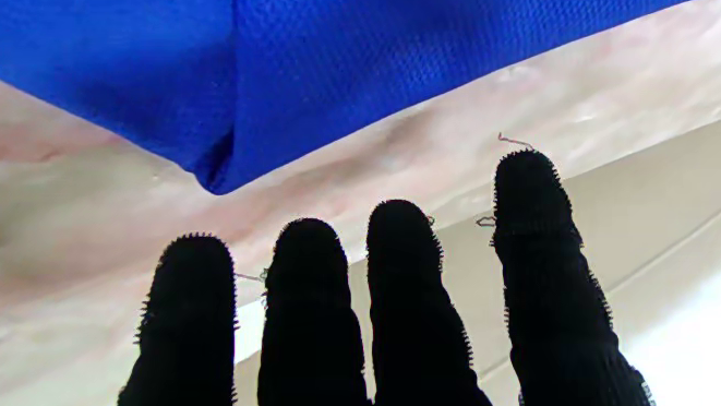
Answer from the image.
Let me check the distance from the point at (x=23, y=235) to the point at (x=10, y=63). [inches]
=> 2.7 inches.
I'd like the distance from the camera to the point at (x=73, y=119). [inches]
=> 5.3 inches.
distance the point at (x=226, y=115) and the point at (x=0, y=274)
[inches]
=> 3.4 inches.
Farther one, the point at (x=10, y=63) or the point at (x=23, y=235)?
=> The point at (x=23, y=235).
